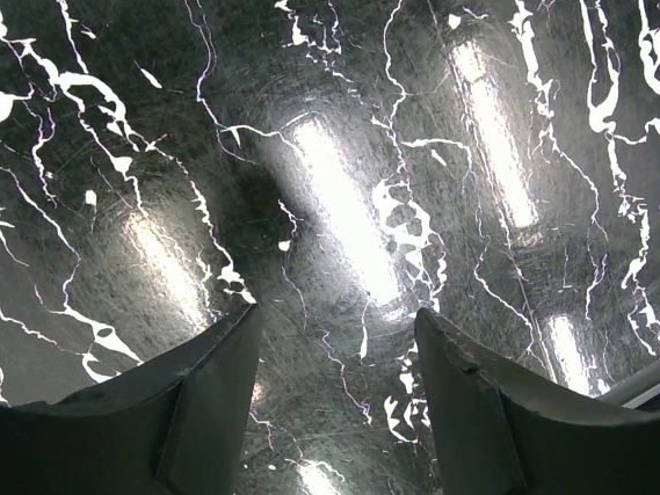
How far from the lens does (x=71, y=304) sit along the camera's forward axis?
0.707 ft

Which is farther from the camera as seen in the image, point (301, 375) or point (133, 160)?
point (301, 375)

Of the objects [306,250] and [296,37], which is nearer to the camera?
[296,37]

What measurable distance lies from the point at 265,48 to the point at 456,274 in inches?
6.00

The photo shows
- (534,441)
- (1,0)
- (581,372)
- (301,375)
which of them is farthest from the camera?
(581,372)

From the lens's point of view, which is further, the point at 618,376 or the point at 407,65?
the point at 618,376

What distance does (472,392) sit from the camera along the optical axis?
0.085 m

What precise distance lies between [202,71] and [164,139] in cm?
3.5

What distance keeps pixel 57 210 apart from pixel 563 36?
0.856ft

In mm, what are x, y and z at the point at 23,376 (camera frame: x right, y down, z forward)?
(-148, 62, 219)

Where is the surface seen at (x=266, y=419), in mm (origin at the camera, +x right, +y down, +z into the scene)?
(-36, 96, 251)

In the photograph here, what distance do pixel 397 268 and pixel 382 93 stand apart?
90 mm

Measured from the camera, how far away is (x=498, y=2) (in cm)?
22.0

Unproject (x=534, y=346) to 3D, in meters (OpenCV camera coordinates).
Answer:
(0.128, 0.062, 0.276)

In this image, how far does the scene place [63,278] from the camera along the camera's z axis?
21.2 centimetres

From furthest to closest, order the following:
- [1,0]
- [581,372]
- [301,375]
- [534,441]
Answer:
[581,372] → [301,375] → [1,0] → [534,441]

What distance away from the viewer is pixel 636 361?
0.974ft

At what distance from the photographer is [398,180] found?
9.15 inches

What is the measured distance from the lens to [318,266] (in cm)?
23.5

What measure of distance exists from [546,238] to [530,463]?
22.5 centimetres

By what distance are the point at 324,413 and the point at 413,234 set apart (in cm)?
11.4

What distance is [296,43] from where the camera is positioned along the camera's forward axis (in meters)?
0.207

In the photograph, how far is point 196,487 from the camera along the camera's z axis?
8.5cm
